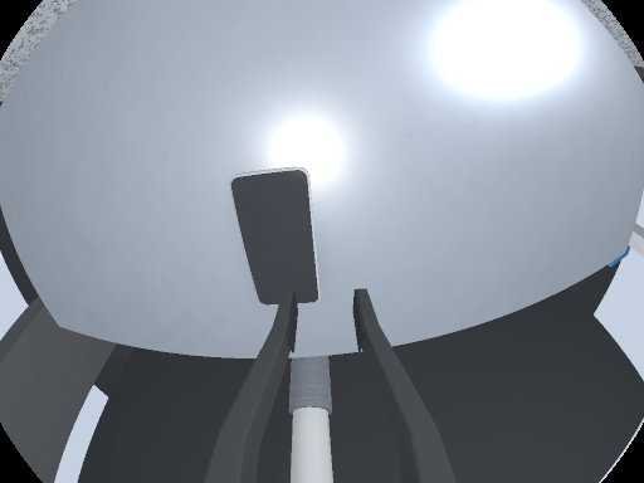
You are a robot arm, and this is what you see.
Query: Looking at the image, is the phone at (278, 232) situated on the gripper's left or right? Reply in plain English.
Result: left
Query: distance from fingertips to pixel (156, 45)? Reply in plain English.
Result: About 0.272 m.
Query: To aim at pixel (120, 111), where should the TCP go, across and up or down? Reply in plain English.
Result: Move 0.209 m to the left and 0.145 m up to align with pixel (120, 111).
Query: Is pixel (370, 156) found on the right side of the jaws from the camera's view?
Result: yep
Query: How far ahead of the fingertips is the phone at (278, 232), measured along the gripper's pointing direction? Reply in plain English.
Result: 0.083 m more.
